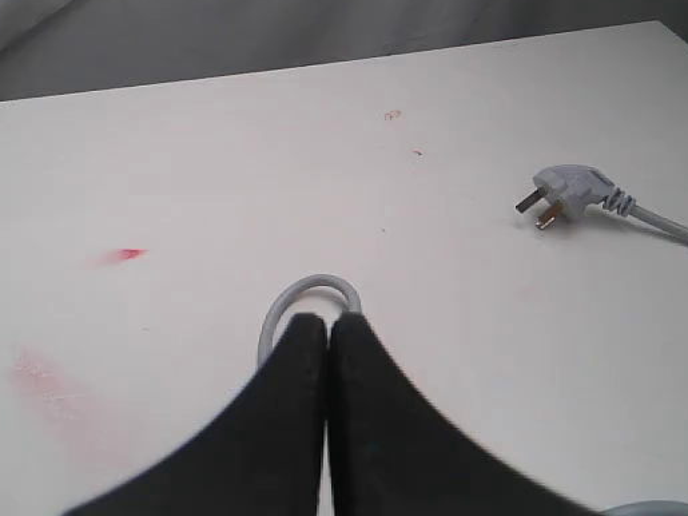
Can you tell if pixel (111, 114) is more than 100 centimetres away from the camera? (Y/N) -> N.
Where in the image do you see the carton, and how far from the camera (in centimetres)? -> There isn't a carton in this view.
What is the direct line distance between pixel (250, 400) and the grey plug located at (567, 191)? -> Approximately 35.2 centimetres.
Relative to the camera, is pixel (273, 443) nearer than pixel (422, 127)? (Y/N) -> Y.
